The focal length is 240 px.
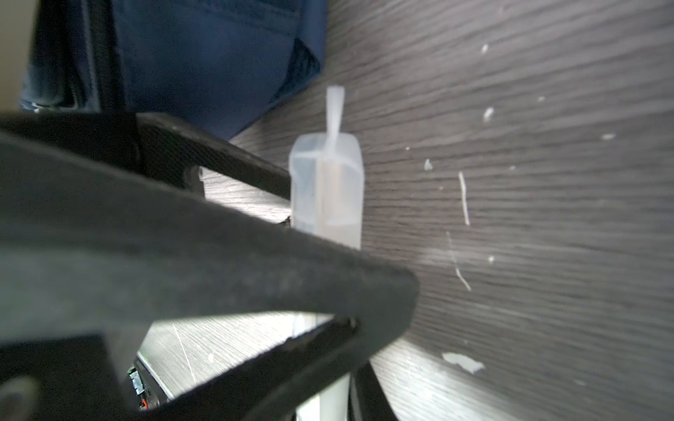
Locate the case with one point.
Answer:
(326, 182)

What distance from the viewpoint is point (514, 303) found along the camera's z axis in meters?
0.07

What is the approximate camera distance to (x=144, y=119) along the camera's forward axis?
74 millimetres

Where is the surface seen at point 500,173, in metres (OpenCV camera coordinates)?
(0.052, -0.011, 0.069)

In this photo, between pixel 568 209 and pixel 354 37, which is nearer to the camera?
pixel 568 209

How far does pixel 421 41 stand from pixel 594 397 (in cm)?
10.9

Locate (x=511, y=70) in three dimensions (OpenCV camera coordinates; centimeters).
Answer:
(5.1, -3.6, 6.4)

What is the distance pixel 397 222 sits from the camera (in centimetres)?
9.2

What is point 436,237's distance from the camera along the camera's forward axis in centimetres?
8.4

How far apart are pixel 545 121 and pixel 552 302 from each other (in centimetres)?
4.7

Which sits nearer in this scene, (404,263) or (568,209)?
(568,209)

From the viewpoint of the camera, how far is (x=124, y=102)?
7.3 cm

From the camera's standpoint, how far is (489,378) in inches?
3.19

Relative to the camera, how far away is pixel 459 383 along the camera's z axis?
0.09 meters

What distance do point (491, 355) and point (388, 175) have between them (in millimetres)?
68

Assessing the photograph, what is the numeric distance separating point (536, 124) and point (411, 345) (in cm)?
8.4

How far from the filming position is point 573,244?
0.205ft
